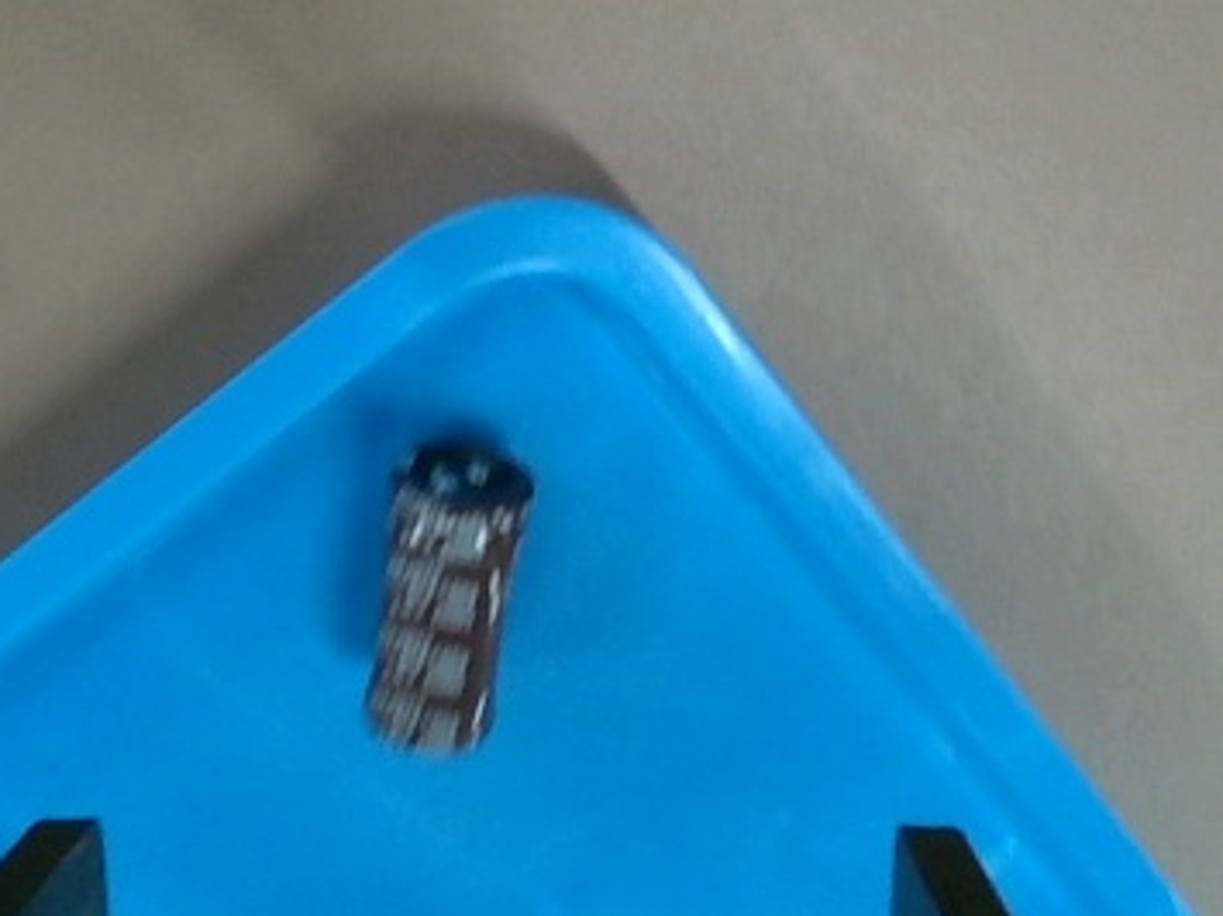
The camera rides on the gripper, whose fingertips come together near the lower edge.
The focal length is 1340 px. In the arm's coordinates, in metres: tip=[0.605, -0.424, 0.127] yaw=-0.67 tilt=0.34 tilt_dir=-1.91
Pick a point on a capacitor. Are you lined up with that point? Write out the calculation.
Capacitor: at (446, 600)
Where the gripper would land: (466, 499)
Gap right in the picture ≈ -0.005 m
Gap up in the picture ≈ -0.022 m
Picture right, in the arm's axes = (cos(yaw), sin(yaw)) = (cos(-0.67), sin(-0.67)) = (0.784, -0.621)
Picture up, in the arm's axes = (-sin(yaw), cos(yaw)) = (0.621, 0.784)
Move = gap right * picture right + gap up * picture up = -0.005 * (0.784, -0.621) + (-0.022) * (0.621, 0.784) = (-0.018, -0.014) m
New position = tip + move = (0.605, -0.424) + (-0.018, -0.014) = (0.587, -0.438) m
Length of the move = sqrt((-0.018)^2 + (-0.014)^2) = 0.023 m
Lined up (within 0.02 m)? 0.023 >= 0.02, so no
